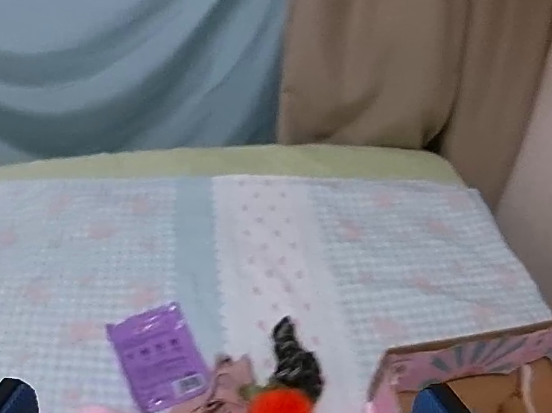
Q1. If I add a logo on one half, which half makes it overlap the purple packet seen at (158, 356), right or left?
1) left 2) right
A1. 1) left

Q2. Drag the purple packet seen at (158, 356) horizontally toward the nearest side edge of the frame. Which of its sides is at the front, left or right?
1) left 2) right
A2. 1) left

